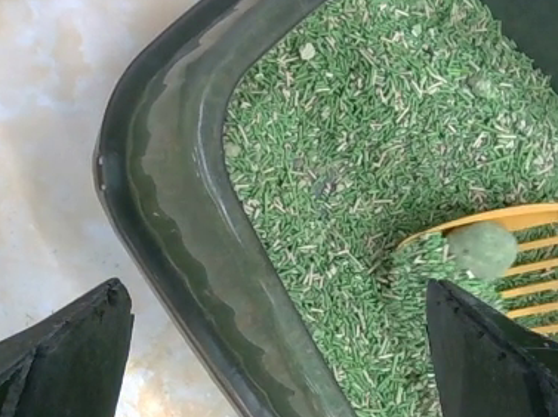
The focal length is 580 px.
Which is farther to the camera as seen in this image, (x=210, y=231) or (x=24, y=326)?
(x=24, y=326)

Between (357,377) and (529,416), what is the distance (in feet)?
0.659

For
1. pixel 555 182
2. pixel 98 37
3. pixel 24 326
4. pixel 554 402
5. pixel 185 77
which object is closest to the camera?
pixel 554 402

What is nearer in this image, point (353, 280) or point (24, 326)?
point (24, 326)

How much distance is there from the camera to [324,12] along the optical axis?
0.304 metres

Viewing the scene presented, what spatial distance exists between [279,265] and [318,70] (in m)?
0.104

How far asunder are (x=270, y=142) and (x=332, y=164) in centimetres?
3.6

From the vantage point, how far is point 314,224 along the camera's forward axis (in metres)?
0.296

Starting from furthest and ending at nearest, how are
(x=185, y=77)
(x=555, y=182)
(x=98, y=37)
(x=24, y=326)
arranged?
(x=555, y=182) → (x=98, y=37) → (x=24, y=326) → (x=185, y=77)

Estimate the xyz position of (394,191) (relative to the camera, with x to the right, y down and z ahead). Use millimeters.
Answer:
(60, -9, 302)

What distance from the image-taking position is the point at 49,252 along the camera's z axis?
26.9 cm

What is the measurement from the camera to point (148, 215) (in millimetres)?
214

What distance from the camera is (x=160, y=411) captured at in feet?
0.908

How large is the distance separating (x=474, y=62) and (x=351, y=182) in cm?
9.5

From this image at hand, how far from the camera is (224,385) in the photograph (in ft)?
0.743

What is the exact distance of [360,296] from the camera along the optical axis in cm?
28.9

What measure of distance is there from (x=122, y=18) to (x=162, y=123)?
125 mm

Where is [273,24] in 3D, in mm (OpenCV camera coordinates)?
(-2, -60, 190)

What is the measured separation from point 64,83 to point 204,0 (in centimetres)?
9.3

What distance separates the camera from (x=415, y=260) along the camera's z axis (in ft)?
0.936

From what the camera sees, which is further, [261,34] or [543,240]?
[543,240]

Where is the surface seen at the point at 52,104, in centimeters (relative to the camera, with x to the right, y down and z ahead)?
(-10.8, -5.0, 27.6)

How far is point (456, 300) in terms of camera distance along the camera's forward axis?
0.125 meters
